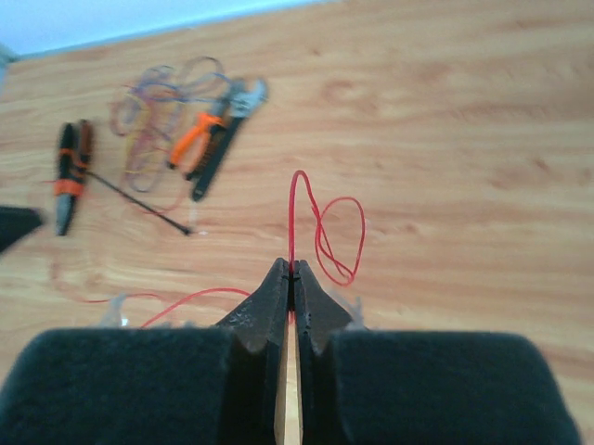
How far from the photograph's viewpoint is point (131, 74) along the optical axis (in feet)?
2.03

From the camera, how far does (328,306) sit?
0.09 meters

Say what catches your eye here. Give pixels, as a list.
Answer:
- zip tie (139, 199)

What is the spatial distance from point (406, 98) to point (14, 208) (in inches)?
17.47

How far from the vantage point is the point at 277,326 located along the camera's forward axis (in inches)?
3.15

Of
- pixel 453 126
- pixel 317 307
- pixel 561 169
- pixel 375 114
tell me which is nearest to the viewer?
pixel 317 307

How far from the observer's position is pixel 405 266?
377 millimetres

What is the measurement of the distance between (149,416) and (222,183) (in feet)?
1.55

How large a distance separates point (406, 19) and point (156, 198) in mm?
417

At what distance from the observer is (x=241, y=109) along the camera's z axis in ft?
1.64

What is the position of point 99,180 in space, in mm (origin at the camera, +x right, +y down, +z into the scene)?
(-311, -64, 572)

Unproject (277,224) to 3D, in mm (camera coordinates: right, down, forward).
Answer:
(-21, 6, 441)

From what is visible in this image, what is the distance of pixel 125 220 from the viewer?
1.736ft

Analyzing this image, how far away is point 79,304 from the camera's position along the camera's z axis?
514 mm

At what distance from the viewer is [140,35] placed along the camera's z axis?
64.2 cm

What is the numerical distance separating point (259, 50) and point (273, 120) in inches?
4.99

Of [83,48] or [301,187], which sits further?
[83,48]

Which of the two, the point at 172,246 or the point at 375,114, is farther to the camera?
the point at 172,246
